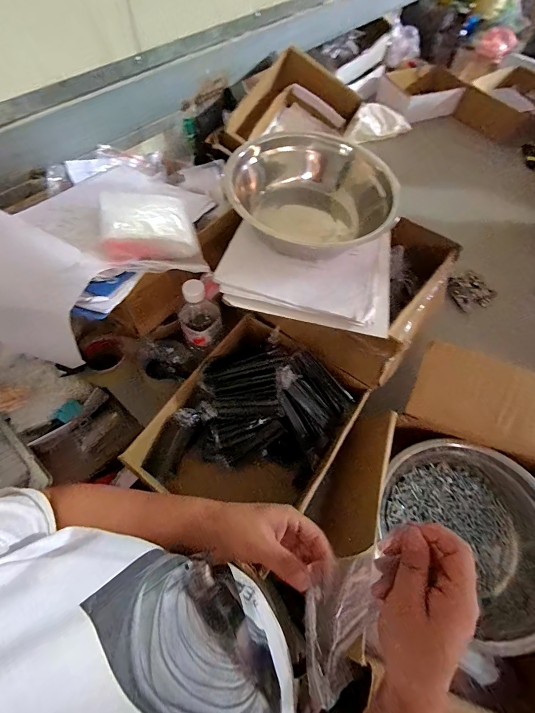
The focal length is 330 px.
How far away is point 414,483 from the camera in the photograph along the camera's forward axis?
0.559m

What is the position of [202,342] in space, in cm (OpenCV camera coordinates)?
(-11.0, -2.8, 56.7)

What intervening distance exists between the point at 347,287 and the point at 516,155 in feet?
3.613

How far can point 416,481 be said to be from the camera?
0.562 meters

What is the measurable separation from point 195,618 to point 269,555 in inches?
3.17

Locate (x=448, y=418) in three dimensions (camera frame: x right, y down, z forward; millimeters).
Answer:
(280, 93, 526)

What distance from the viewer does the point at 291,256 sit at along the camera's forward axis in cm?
49.3

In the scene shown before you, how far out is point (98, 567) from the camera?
0.877ft

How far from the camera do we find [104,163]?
1.939 feet

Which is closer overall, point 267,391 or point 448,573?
point 448,573

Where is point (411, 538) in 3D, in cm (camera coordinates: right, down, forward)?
(12.3, 15.3, 29.6)

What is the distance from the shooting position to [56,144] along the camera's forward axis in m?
0.520

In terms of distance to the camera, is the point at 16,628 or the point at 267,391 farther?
the point at 267,391

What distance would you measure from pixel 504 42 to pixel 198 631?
170.1 cm

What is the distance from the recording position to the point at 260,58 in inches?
27.31

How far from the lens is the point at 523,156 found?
3.492ft

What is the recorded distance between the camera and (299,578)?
0.324 m

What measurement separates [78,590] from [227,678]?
0.419 ft

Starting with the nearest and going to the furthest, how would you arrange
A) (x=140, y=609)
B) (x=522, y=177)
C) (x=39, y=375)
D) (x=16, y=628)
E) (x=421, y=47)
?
(x=16, y=628)
(x=140, y=609)
(x=39, y=375)
(x=522, y=177)
(x=421, y=47)

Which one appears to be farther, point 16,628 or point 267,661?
point 267,661

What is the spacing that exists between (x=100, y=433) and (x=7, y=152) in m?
0.495

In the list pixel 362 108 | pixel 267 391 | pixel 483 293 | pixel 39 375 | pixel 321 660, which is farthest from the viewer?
pixel 362 108

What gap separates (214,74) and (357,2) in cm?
49.0
